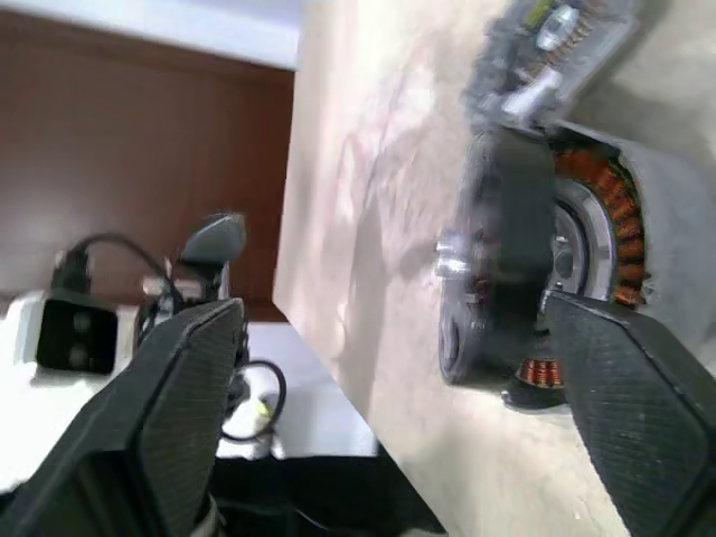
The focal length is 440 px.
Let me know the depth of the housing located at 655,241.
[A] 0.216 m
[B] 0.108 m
B
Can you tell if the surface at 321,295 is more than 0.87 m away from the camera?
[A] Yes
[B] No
B
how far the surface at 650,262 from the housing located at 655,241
0.005 m.
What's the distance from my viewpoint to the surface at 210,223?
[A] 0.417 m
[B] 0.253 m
B
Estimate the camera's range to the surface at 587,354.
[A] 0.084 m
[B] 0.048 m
A
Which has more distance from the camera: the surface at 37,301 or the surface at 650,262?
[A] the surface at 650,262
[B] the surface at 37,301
B
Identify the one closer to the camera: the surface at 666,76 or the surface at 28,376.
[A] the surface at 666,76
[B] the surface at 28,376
A
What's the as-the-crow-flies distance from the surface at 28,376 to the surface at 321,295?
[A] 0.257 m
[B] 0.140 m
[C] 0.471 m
A
